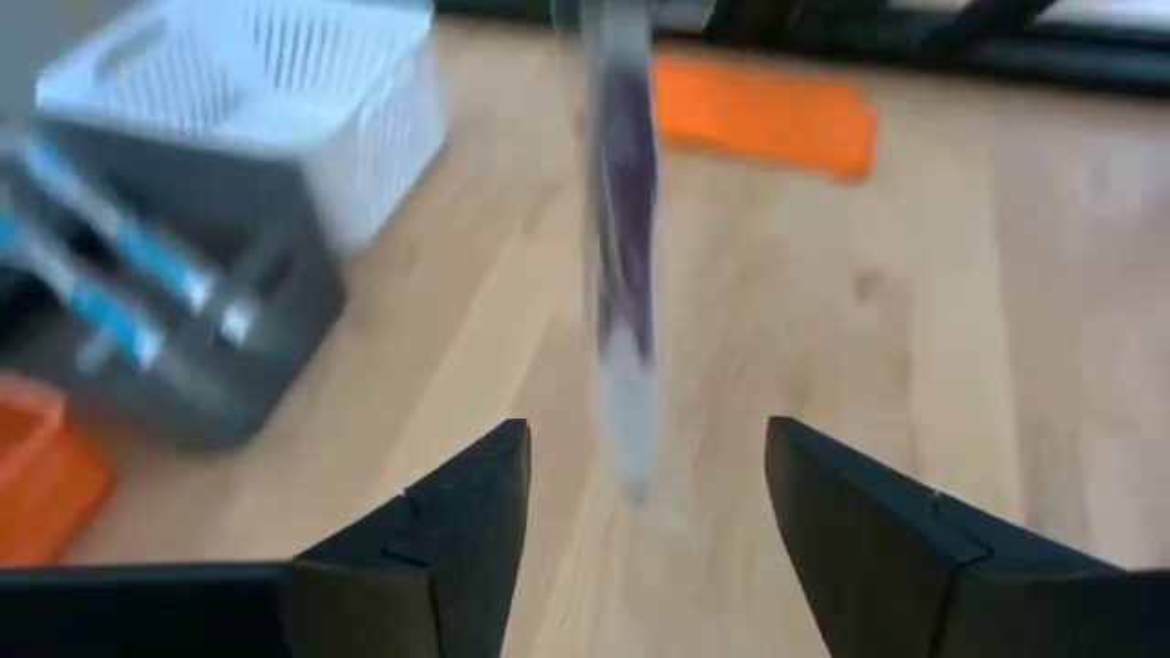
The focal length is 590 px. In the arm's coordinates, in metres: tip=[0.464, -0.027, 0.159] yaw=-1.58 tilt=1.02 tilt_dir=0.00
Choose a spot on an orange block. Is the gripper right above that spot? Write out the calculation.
Orange block: at (55, 474)
Spot straight below the gripper: (620, 630)
Error right in the picture ≈ -0.235 m
Error up in the picture ≈ 0.053 m
Picture right, in the arm's axes = (cos(yaw), sin(yaw)) = (cos(-1.58), sin(-1.58)) = (-0.009, -1.000)
Picture up, in the arm's axes = (-sin(yaw), cos(yaw)) = (1.000, -0.009)
Move = error right × picture right + error up × picture up = -0.235 × (-0.009, -1.000) + 0.053 × (1.000, -0.009) = (0.055, 0.235) m
Goal = tip + move = (0.464, -0.027) + (0.055, 0.235) = (0.519, 0.208) m
Distance to move = √(0.055² + 0.235²) = 0.241 m
Lined up (within 0.02 m)? 0.241 ≥ 0.02, so no
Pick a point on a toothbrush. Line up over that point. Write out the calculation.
Toothbrush: at (156, 256)
Spot straight below the gripper: (620, 630)
Error right in the picture ≈ -0.241 m
Error up in the picture ≈ 0.171 m
Picture right, in the arm's axes = (cos(yaw), sin(yaw)) = (cos(-1.58), sin(-1.58)) = (-0.009, -1.000)
Picture up, in the arm's axes = (-sin(yaw), cos(yaw)) = (1.000, -0.009)
Move = error right × picture right + error up × picture up = -0.241 × (-0.009, -1.000) + 0.171 × (1.000, -0.009) = (0.173, 0.239) m
Goal = tip + move = (0.464, -0.027) + (0.173, 0.239) = (0.637, 0.212) m
Distance to move = √(0.173² + 0.239²) = 0.295 m
Already lined up (within 0.02 m)? 0.295 ≥ 0.02, so no
